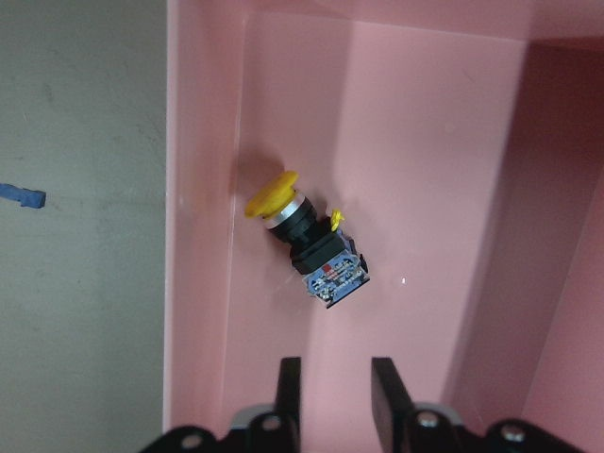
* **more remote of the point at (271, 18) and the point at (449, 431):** The point at (271, 18)
